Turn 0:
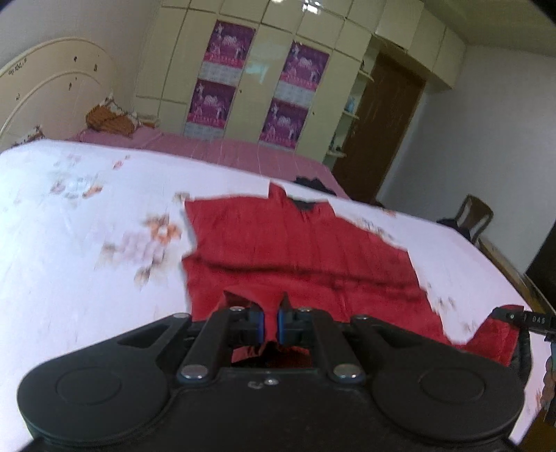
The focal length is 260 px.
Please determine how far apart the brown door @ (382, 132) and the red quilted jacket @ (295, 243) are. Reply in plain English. Approximately 10.3 feet.
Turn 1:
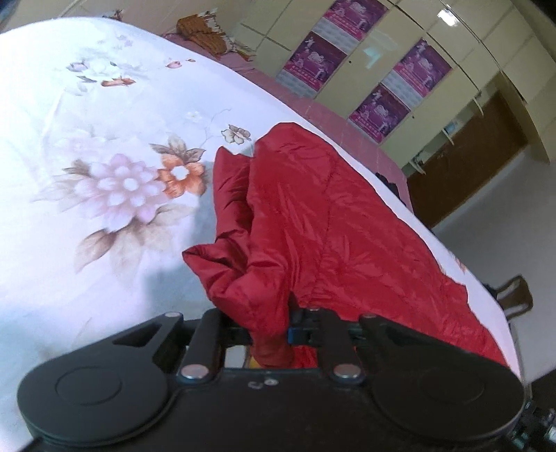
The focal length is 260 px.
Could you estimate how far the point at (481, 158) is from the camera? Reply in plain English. Roughly 7.2 feet from the viewpoint.
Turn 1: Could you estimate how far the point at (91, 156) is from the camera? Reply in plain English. The camera is 0.6 feet from the point at (91, 156).
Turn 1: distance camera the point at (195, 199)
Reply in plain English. Maybe 0.7 feet.
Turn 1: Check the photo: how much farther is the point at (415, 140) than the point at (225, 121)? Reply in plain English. By about 5.6 feet.
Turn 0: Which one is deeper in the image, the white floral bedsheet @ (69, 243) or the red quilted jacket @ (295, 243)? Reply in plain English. That's the red quilted jacket.
